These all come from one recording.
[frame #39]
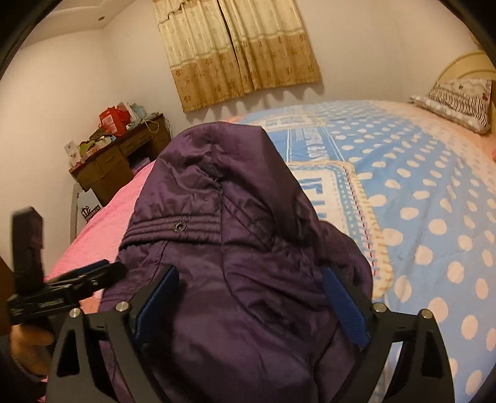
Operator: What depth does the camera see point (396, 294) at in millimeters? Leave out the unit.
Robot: 143
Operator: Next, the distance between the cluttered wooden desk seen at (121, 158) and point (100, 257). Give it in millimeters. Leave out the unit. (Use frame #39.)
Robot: 1430
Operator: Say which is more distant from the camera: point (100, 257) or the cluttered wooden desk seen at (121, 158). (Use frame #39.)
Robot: cluttered wooden desk seen at (121, 158)
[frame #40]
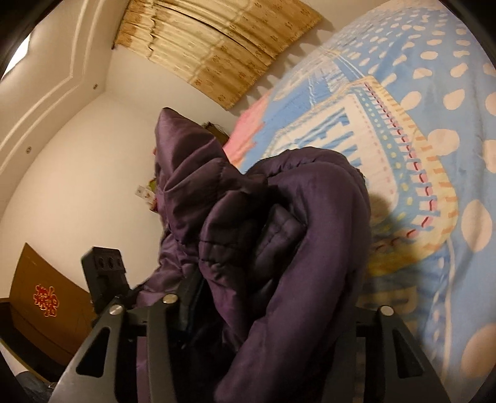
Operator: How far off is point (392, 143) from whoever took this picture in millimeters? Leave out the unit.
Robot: 126
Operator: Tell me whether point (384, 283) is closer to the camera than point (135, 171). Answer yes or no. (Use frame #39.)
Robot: Yes.
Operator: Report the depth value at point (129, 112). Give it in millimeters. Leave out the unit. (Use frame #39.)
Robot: 1637
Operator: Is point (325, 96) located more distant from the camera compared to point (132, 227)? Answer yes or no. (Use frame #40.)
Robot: No.
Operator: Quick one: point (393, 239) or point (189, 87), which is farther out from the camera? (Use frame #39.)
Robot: point (189, 87)
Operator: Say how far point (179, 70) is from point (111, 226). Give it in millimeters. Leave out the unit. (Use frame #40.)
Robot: 1741
